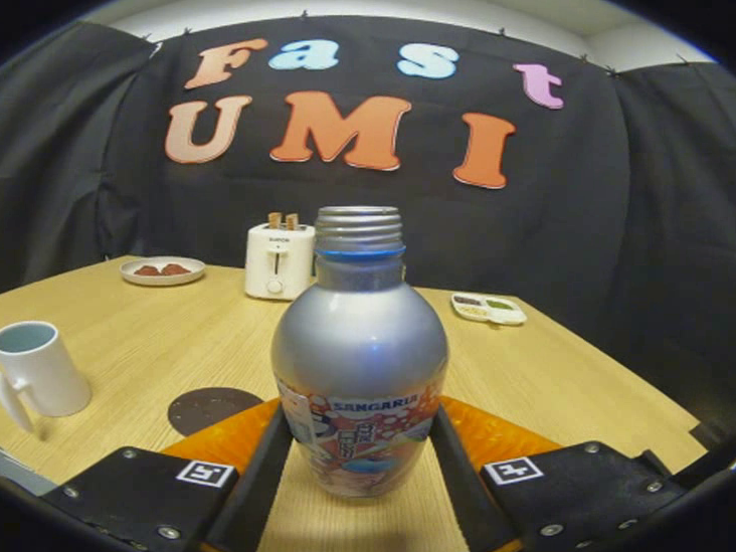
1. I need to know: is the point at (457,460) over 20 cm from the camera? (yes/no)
No
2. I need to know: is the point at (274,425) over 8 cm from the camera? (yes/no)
Yes
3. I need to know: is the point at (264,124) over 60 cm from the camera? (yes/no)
Yes
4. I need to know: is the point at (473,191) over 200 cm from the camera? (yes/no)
No
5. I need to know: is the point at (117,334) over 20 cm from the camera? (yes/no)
Yes
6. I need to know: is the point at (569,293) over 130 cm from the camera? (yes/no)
No
